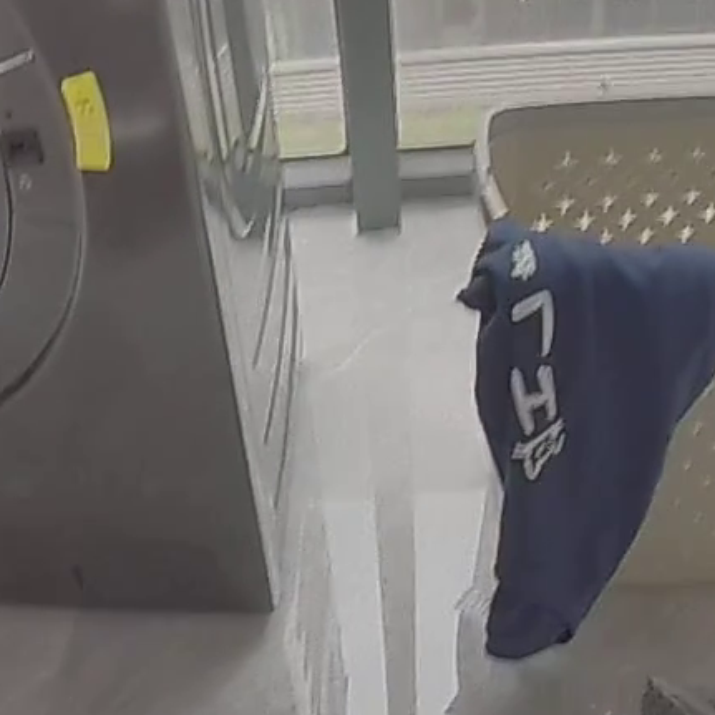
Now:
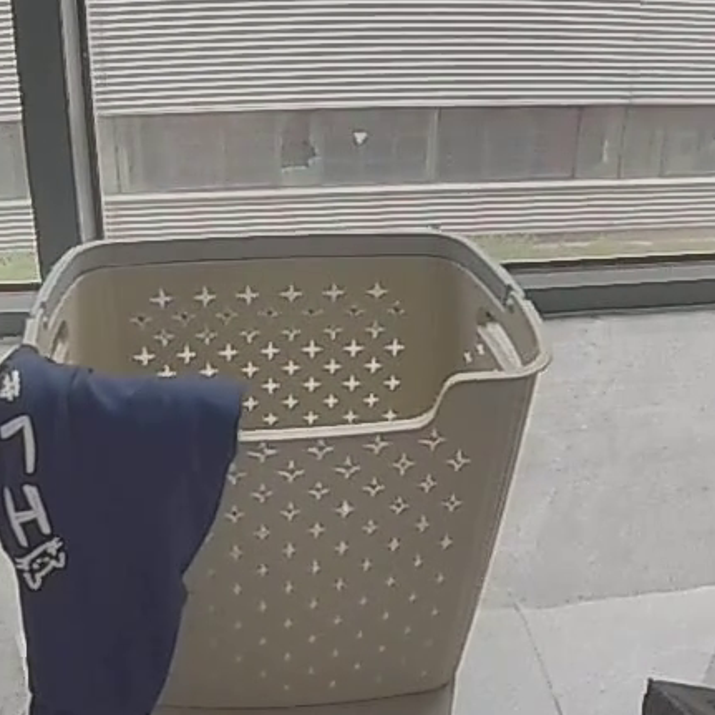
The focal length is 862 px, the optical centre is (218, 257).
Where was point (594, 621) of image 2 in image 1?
out of view
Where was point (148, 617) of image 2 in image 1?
[630, 497]
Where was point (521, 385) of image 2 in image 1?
out of view
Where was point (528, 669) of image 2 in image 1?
out of view
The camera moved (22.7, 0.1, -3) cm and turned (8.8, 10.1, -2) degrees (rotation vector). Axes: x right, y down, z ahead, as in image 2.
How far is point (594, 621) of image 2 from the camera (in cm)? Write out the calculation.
In image 1: out of view, so can't triangulate
Depth by eye ≈ 77.8 cm
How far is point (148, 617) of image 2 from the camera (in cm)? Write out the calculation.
In image 1: (630, 497)
Lens distortion: too large to triangulate
Depth by eye ≈ 58.3 cm
